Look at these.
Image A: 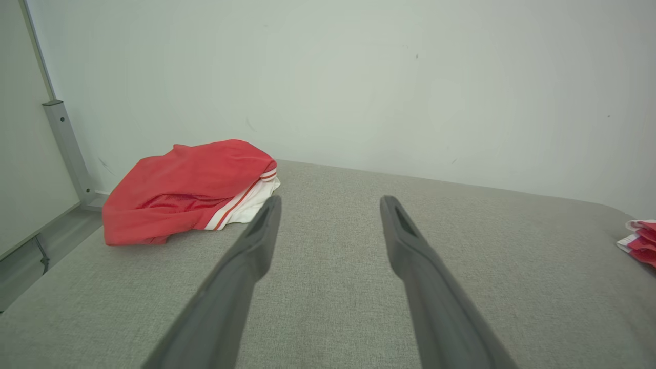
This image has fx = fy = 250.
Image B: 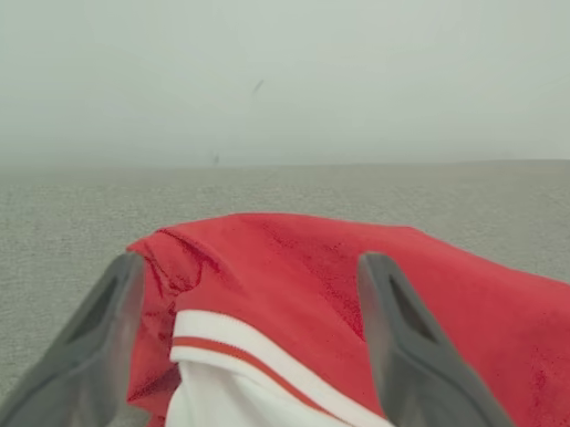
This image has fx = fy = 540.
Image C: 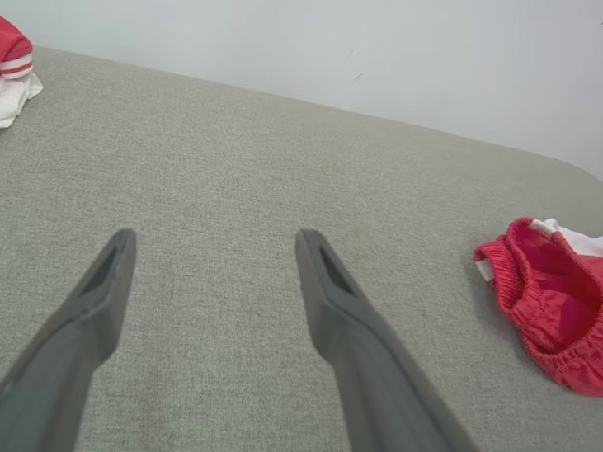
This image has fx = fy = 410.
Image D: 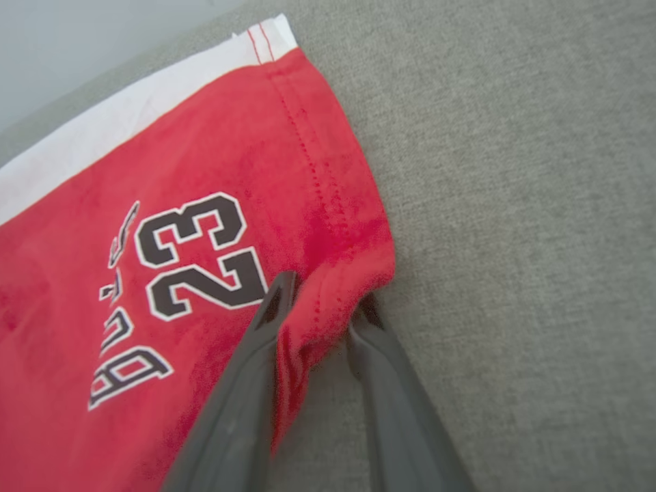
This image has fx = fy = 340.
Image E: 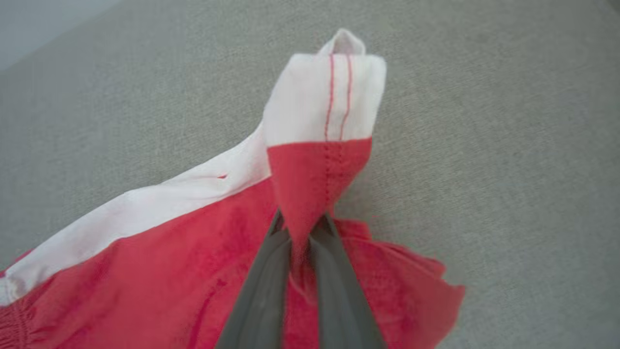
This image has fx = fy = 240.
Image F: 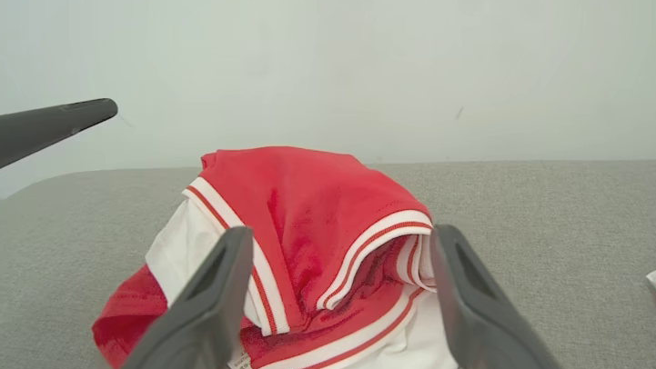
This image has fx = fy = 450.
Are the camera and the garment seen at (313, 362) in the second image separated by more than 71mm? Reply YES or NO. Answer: YES.
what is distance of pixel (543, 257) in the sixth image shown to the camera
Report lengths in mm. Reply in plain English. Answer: Estimated at 305mm.
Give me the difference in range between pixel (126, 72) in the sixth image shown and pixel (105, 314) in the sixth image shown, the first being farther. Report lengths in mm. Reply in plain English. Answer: Pixel (126, 72) in the sixth image shown is farther by 432mm.
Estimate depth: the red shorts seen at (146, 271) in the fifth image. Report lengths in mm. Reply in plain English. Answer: Somewhere near 146mm.
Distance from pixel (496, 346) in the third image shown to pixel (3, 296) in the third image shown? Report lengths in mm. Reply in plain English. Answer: Around 301mm.
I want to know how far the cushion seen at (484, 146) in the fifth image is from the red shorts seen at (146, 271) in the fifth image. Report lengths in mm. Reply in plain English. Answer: Roughly 225mm in a straight line.
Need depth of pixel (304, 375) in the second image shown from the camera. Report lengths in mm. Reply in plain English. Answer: The depth is 171mm.
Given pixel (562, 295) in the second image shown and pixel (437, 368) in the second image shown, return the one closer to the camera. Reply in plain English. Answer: Pixel (437, 368) in the second image shown is closest.
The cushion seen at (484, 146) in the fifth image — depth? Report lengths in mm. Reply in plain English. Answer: Estimated at 144mm.
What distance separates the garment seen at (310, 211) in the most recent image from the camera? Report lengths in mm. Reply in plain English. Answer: Estimated at 268mm.
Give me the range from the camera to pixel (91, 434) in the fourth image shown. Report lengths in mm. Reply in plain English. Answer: I'd say 84mm.
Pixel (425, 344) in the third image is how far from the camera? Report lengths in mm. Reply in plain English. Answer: Pixel (425, 344) in the third image sits about 274mm away.
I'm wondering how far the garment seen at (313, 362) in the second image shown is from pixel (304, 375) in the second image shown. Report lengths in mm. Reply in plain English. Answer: It comes to 7mm.
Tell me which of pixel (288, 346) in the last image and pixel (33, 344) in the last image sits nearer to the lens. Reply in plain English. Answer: That would be pixel (288, 346) in the last image.
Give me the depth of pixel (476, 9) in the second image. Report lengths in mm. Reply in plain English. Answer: It's roughly 559mm from the lens.
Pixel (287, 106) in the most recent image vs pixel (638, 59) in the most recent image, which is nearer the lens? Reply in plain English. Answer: Pixel (638, 59) in the most recent image is closer to the camera.
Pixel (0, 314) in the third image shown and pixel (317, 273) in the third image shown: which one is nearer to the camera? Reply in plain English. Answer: Going with pixel (317, 273) in the third image shown.
